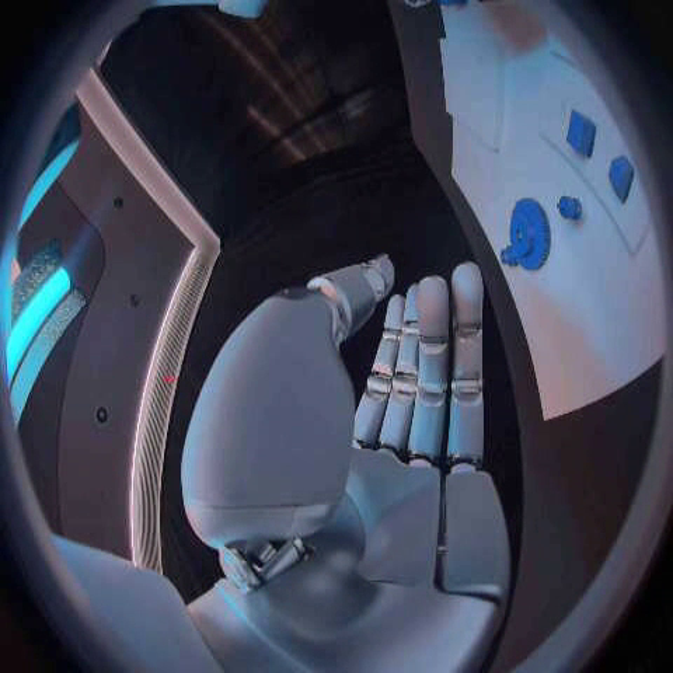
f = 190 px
Is the separation between the point at (303,220) and the camera under 50 cm?
Answer: No.
depth from camera for the point at (495,278)
[centimetres]
Answer: 23.5 cm.
Which would the camera see as farther away: the point at (239,269) or the point at (202,236)?
Answer: The point at (202,236).
Find the distance between the point at (212,209) and the camera. [centimetres]
Answer: 131.2 cm.
Along the viewing direction, how far away is the point at (272,211), in centimetres?
Answer: 118.3 cm.
